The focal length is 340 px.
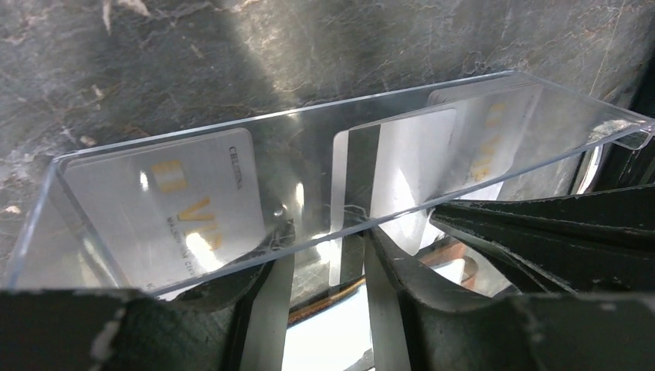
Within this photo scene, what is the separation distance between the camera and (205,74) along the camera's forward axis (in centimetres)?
10.2

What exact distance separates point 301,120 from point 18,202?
92 mm

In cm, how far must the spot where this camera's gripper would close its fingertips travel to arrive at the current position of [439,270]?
10.5

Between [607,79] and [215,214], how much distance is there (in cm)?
24.4

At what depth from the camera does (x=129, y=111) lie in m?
0.10

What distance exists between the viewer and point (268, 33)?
0.10 m

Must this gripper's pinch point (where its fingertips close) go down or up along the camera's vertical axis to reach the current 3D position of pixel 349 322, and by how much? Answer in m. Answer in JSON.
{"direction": "down", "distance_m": 0.073}

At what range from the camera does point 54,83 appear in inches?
3.42

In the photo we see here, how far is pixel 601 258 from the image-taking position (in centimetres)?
9.7

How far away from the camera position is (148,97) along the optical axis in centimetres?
9.9

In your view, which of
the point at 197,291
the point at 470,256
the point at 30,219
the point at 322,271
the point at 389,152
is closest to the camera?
the point at 197,291

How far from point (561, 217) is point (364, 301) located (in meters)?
0.14

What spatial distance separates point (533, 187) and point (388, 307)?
0.708 feet

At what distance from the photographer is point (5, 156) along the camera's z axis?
0.300 feet

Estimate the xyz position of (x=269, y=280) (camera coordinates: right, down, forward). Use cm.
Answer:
(-1.6, 2.4, 8.7)

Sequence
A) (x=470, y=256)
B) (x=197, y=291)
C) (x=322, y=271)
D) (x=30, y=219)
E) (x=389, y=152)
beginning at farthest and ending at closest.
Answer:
(x=470, y=256)
(x=322, y=271)
(x=389, y=152)
(x=30, y=219)
(x=197, y=291)

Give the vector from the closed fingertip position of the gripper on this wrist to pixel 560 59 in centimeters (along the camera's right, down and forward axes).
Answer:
(12.2, -8.6, 2.6)

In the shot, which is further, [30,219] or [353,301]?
[353,301]

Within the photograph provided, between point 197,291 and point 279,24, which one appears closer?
point 197,291

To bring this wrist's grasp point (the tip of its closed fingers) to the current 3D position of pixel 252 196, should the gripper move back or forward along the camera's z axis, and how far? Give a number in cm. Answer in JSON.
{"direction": "back", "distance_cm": 1.9}

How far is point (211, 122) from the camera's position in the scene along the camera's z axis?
0.11 m

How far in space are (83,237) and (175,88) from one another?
5.5 centimetres

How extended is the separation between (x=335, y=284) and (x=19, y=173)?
0.507 feet

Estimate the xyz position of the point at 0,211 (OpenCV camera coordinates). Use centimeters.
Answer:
(-9.9, 0.7, 9.9)

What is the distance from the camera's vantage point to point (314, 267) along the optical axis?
184mm

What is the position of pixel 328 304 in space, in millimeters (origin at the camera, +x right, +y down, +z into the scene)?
(-3, 71, 204)
